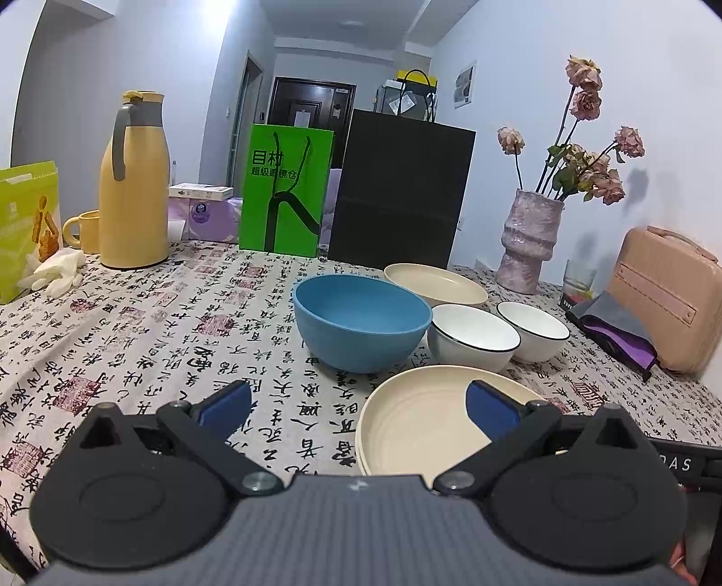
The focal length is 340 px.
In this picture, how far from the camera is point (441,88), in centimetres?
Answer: about 267.4 cm
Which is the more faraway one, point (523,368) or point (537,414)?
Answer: point (523,368)
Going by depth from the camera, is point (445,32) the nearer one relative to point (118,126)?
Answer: no
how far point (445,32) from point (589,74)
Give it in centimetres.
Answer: about 318.8 cm
